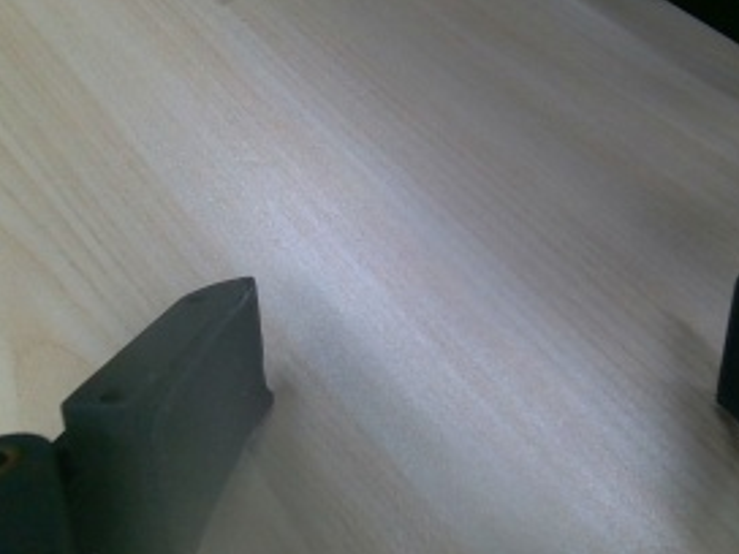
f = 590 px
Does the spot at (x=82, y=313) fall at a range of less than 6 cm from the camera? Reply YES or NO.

NO.

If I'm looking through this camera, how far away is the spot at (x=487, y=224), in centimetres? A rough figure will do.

Roughly 12 cm from the viewpoint.

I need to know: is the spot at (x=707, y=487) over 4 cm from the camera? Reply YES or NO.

YES.

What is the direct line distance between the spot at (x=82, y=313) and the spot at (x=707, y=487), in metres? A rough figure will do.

Just about 0.12 m.

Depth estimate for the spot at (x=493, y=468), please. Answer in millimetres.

Looks like 95 mm.

